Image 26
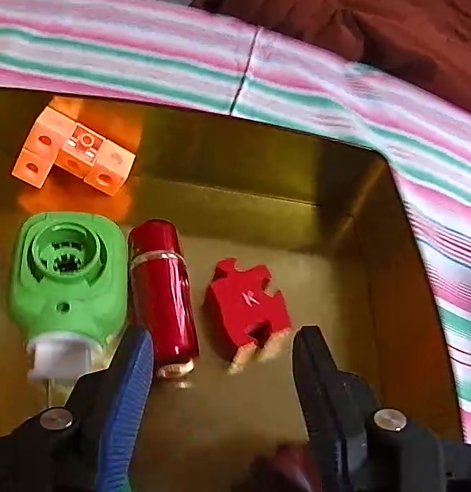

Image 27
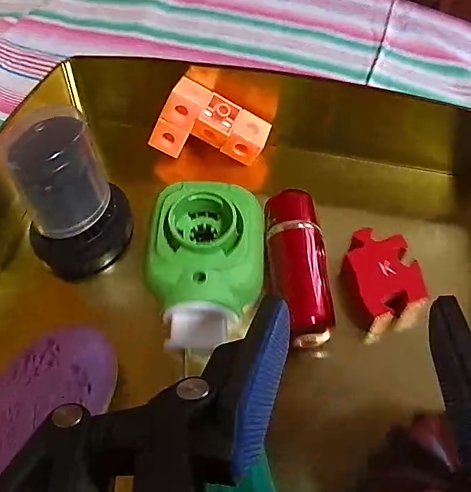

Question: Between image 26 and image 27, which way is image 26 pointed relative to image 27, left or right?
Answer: right

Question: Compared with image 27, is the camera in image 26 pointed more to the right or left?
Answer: right

